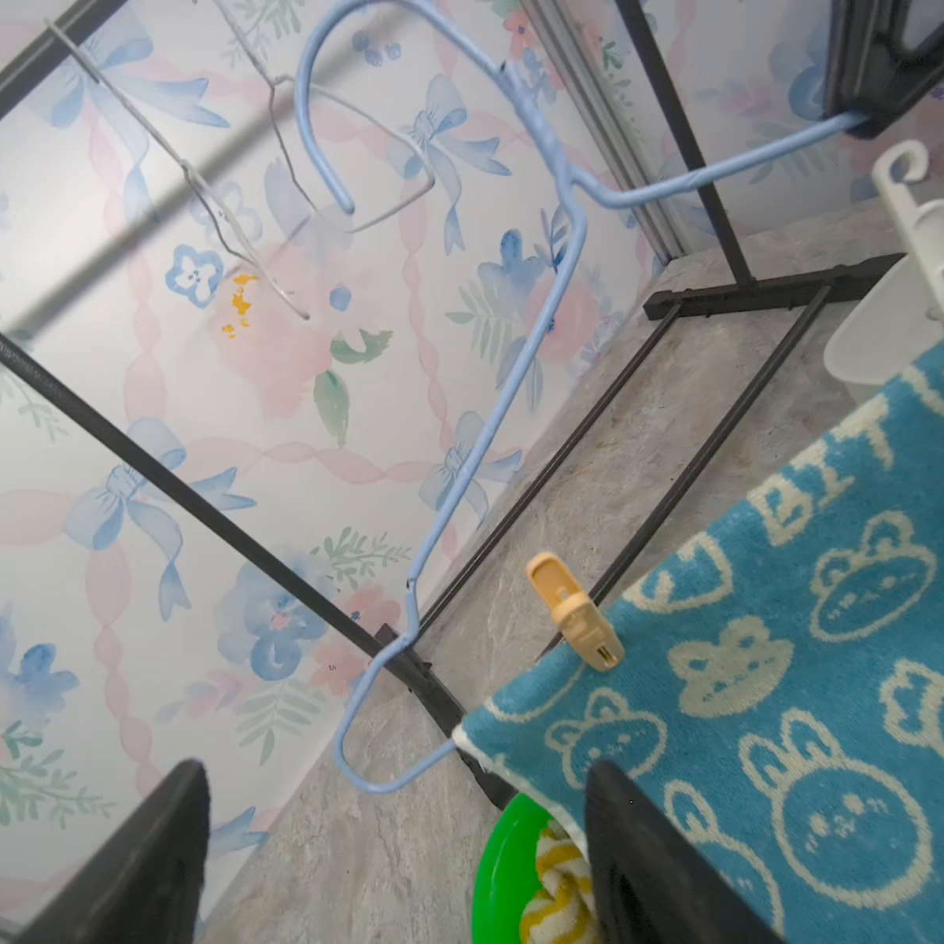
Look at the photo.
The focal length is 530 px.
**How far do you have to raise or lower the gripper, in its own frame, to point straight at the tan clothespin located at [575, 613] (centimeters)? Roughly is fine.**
down by 3 centimeters

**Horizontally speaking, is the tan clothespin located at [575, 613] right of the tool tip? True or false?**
true

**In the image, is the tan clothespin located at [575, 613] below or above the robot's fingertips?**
above

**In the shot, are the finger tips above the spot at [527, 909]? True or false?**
true

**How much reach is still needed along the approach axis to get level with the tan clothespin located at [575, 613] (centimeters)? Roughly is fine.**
8 centimeters

